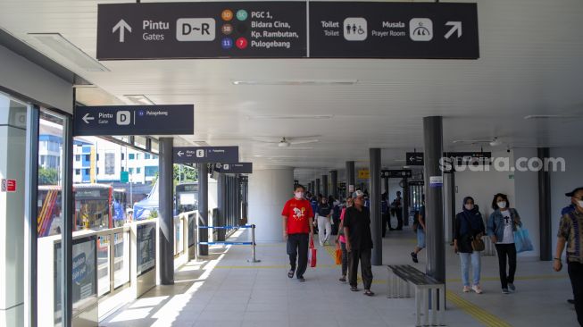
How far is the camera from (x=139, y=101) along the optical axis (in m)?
6.67

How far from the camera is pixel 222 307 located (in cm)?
752

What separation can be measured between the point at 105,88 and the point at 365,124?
4.78 meters

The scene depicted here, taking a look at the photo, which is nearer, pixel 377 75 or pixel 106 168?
pixel 377 75

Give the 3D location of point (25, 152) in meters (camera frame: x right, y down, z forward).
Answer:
(-2.59, -0.11, 4.89)

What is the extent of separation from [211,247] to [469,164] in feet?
27.5

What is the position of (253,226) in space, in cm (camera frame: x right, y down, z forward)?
(-96, 157, 1252)

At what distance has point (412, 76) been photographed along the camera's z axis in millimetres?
5359

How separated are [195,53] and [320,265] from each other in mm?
9376

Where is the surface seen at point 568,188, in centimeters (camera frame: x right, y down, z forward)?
(701, 62, 1273)

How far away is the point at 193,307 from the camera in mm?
7555

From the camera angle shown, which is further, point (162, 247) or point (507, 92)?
point (162, 247)

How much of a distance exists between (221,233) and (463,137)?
990 cm

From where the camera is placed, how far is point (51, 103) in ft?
16.8

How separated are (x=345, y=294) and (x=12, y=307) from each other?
5.17 m

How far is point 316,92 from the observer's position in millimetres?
6180

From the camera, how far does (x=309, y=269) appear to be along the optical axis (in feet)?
36.9

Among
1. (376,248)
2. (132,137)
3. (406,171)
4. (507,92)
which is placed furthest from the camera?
(406,171)

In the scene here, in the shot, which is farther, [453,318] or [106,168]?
[106,168]

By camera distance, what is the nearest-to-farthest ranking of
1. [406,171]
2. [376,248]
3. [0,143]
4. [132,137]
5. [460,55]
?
[460,55] → [0,143] → [132,137] → [376,248] → [406,171]

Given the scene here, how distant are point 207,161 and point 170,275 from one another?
253 cm

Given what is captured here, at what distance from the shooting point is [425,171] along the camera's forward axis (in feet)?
25.6

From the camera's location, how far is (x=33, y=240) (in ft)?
15.9
